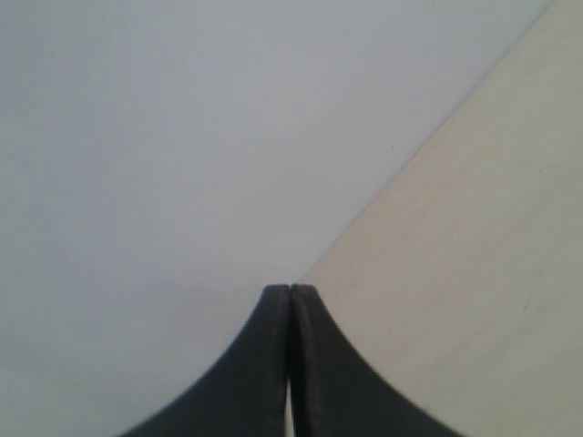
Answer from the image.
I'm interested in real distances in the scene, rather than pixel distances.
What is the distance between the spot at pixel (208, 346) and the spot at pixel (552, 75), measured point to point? 0.625 m.
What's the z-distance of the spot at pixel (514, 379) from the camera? 0.315 m.
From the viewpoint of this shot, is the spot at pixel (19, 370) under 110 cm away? Yes.
